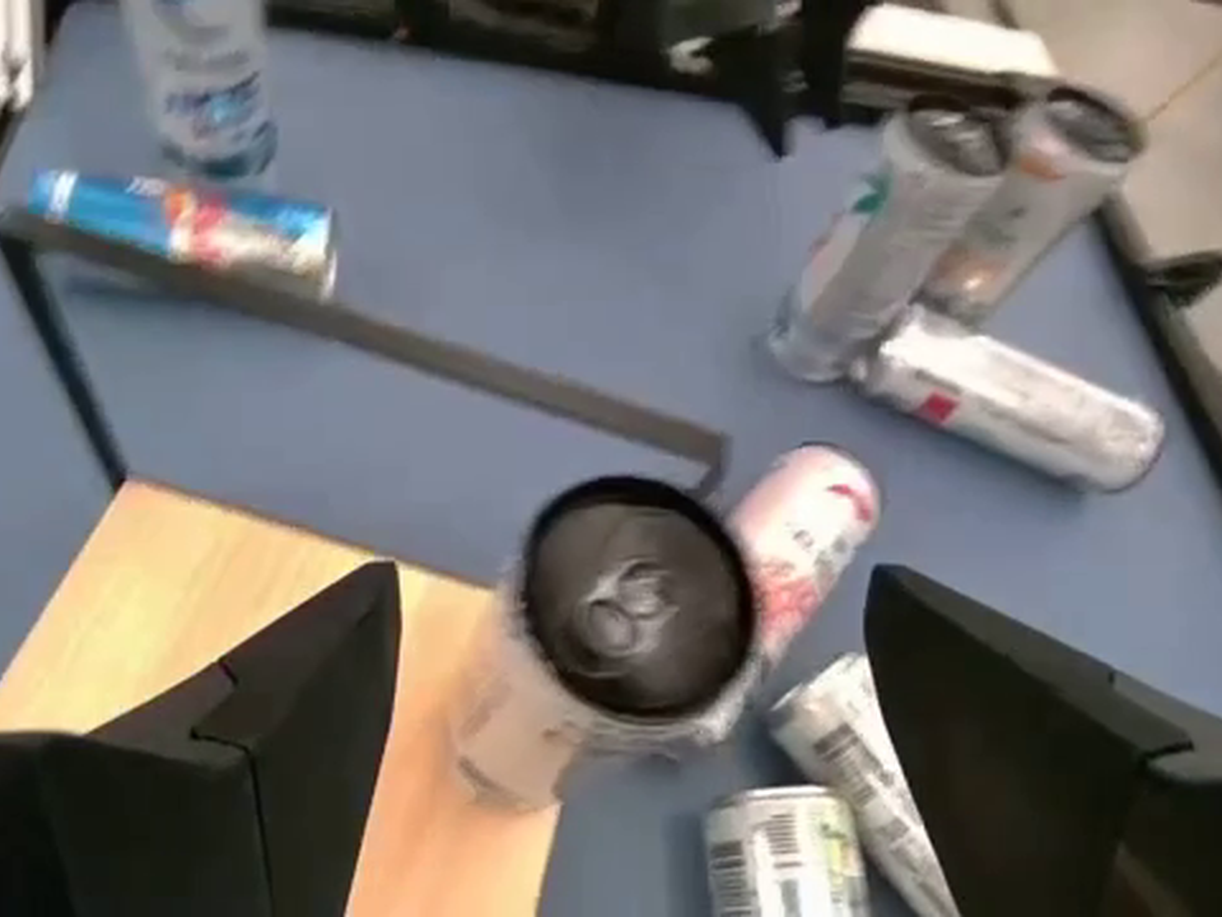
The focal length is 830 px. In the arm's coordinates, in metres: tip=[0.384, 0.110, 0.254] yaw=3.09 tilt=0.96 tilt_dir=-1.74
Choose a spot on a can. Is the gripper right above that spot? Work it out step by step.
Can: pixel (619, 612)
Going straight down, the gripper lands at: (495, 846)
Error right in the picture ≈ 0.009 m
Error up in the picture ≈ 0.021 m
Picture right, in the arm's axes = (cos(yaw), sin(yaw)) = (cos(3.09), sin(3.09)) = (-0.999, 0.052)
Picture up, in the arm's axes = (-sin(yaw), cos(yaw)) = (-0.052, -0.999)
Move = error right × picture right + error up × picture up = 0.009 × (-0.999, 0.052) + 0.021 × (-0.052, -0.999) = (-0.010, -0.021) m
Goal = tip + move = (0.384, 0.110) + (-0.010, -0.021) = (0.374, 0.089) m
Length of the move = √((-0.010)² + (-0.021)²) = 0.023 m
Lined up (within 0.02 m)? 0.023 ≥ 0.02, so no
